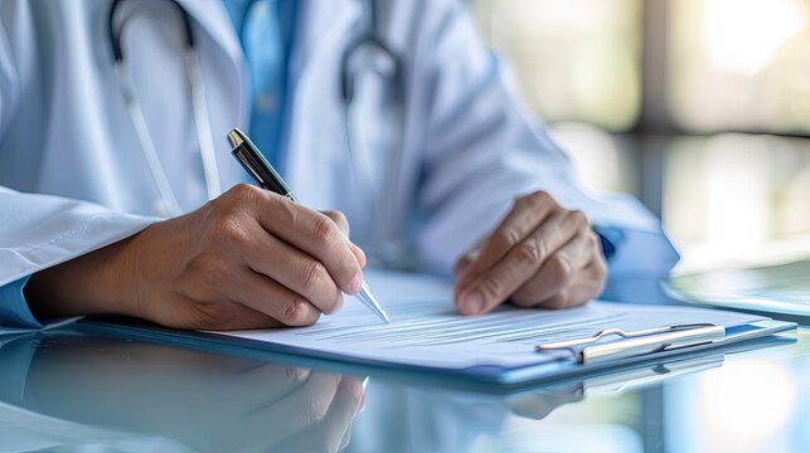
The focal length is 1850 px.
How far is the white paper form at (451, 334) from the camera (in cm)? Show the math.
Endpoints: (217, 334), (756, 317)
Actual size ≈ 30.0 cm
Size in pixels = √((756 − 217)² + (334 − 317)²) = 539 px
Depth = focal length × actual size / size in pixels = 1850 × 30.0 / 539 = 103.0 cm
